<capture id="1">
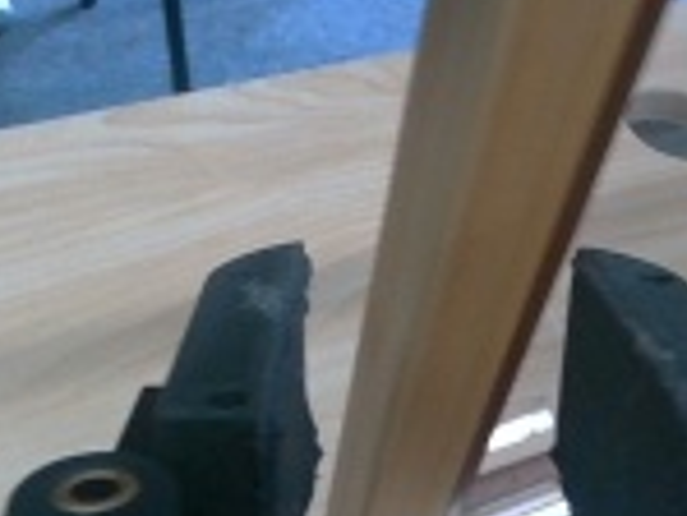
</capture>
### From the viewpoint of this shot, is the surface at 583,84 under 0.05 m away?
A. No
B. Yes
A

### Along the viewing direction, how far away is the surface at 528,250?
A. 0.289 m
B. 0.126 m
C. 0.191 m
B

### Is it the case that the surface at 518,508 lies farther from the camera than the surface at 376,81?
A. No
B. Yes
A

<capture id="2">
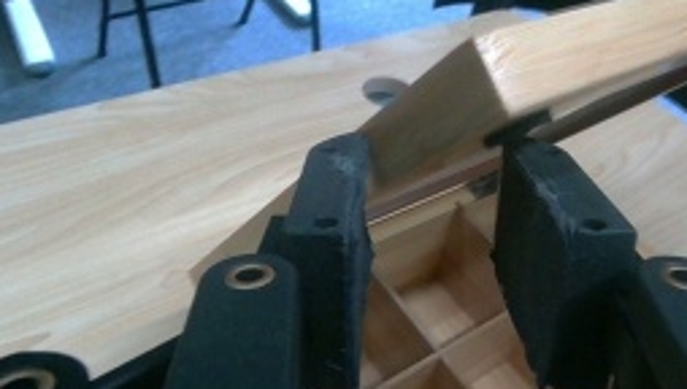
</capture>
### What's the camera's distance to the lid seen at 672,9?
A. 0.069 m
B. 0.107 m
B

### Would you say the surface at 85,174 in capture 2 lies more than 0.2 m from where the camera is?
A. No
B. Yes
B

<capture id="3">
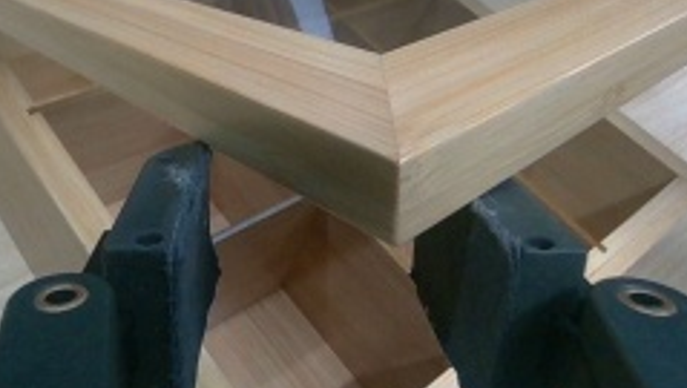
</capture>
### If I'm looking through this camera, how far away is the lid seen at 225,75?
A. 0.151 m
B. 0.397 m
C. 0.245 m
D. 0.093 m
D

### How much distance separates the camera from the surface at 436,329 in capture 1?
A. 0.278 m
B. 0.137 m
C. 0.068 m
B

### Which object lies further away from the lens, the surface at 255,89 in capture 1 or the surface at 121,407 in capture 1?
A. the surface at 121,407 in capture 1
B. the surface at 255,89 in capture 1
B

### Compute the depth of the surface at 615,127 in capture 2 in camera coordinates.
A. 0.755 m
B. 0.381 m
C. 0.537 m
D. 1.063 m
C

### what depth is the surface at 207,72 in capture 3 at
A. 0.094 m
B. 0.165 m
A

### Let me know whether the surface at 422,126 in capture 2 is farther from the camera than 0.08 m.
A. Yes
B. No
A

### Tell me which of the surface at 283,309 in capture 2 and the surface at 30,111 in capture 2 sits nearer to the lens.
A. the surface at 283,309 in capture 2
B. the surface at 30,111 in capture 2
A

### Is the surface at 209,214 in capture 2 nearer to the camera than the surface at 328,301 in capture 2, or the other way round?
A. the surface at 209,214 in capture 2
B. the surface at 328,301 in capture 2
B

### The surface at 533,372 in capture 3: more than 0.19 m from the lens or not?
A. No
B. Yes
A

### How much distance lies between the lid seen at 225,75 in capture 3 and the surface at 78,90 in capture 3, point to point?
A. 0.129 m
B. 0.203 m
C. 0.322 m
A

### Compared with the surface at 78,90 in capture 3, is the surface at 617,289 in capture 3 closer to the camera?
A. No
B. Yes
B

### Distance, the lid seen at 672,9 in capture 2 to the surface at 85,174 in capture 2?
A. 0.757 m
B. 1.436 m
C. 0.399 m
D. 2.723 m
C

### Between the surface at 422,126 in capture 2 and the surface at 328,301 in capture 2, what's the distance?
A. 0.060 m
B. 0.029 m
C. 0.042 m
C

